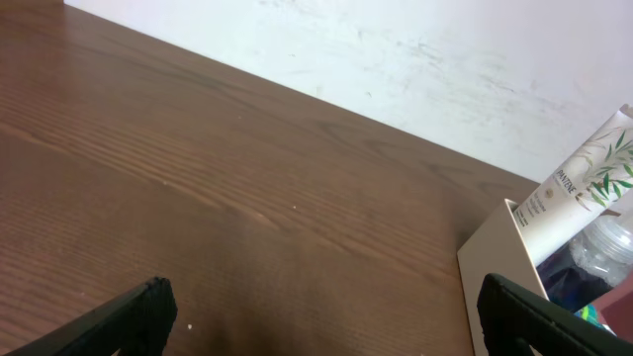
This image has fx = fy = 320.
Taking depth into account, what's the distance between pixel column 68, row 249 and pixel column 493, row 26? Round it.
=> 24 inches
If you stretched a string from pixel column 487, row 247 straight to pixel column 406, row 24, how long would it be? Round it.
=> 15 inches
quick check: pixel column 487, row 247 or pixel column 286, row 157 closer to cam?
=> pixel column 487, row 247
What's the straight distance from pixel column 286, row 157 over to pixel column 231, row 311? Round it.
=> 9 inches
